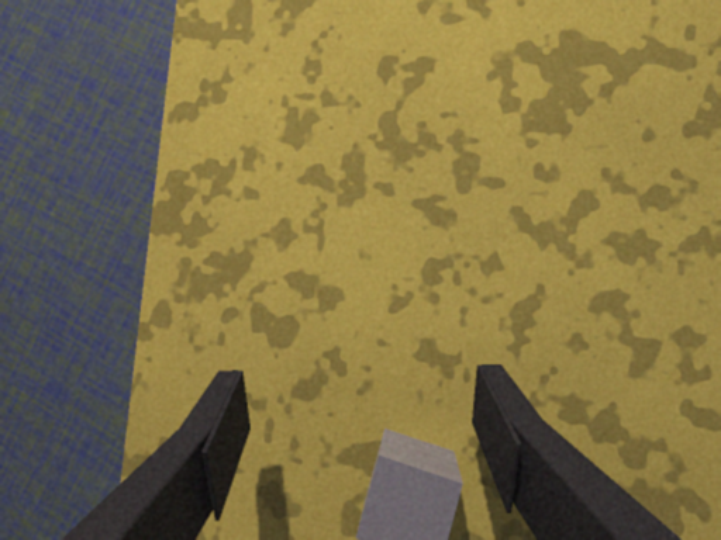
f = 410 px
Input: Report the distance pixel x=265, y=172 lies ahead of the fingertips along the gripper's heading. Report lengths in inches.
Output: 2.0 in
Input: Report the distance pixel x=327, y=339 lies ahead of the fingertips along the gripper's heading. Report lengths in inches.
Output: 0.9 in
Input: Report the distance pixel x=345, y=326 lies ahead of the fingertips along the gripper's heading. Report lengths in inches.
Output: 1.0 in
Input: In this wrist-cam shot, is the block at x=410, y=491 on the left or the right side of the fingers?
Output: Right
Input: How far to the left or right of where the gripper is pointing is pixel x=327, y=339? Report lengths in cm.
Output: Left by 1.1 cm
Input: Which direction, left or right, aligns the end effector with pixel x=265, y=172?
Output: Left
